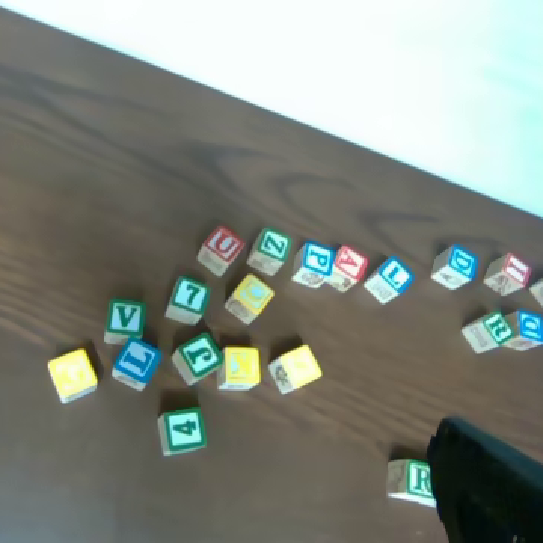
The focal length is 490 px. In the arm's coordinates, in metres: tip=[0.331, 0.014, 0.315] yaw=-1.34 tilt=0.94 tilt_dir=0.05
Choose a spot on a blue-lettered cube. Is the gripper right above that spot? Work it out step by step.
Blue-lettered cube: at (138, 359)
Where the gripper would land: (98, 494)
Gap right in the image ~ 0.019 m
Gap up in the image ~ 0.098 m
Image right, in the arm's axes = (cos(yaw), sin(yaw)) = (cos(-1.34), sin(-1.34)) = (0.229, -0.973)
Image up, in the arm's axes = (-sin(yaw), cos(yaw)) = (0.973, 0.229)
Move = gap right * image right + gap up * image up = 0.019 * (0.229, -0.973) + 0.098 * (0.973, 0.229) = (0.100, 0.004) m
Goal = tip + move = (0.331, 0.014) + (0.100, 0.004) = (0.431, 0.018) m
Distance to move = sqrt(0.100**2 + 0.004**2) = 0.100 m
Lined up (within 0.02 m)? 0.100 >= 0.02, so no
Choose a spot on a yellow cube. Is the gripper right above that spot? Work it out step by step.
Yellow cube: at (239, 374)
Where the gripper would land: (98, 494)
Gap right in the image ~ 0.105 m
Gap up in the image ~ 0.092 m
Image right, in the arm's axes = (cos(yaw), sin(yaw)) = (cos(-1.34), sin(-1.34)) = (0.229, -0.973)
Image up, in the arm's axes = (-sin(yaw), cos(yaw)) = (0.973, 0.229)
Move = gap right * image right + gap up * image up = 0.105 * (0.229, -0.973) + 0.092 * (0.973, 0.229) = (0.114, -0.081) m
Goal = tip + move = (0.331, 0.014) + (0.114, -0.081) = (0.445, -0.067) m
Distance to move = sqrt(0.114**2 + (-0.081)**2) = 0.140 m
Lined up (within 0.02 m)? 0.140 >= 0.02, so no
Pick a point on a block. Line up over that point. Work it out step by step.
Block: at (222, 248)
Where the gripper would land: (98, 494)
Gap right in the image ~ 0.089 m
Gap up in the image ~ 0.210 m
Image right, in the arm's axes = (cos(yaw), sin(yaw)) = (cos(-1.34), sin(-1.34)) = (0.229, -0.973)
Image up, in the arm's axes = (-sin(yaw), cos(yaw)) = (0.973, 0.229)
Move = gap right * image right + gap up * image up = 0.089 * (0.229, -0.973) + 0.210 * (0.973, 0.229) = (0.225, -0.039) m
Goal = tip + move = (0.331, 0.014) + (0.225, -0.039) = (0.556, -0.025) m
Distance to move = sqrt(0.225**2 + (-0.039)**2) = 0.228 m
Lined up before moving (within 0.02 m)? 0.228 >= 0.02, so no
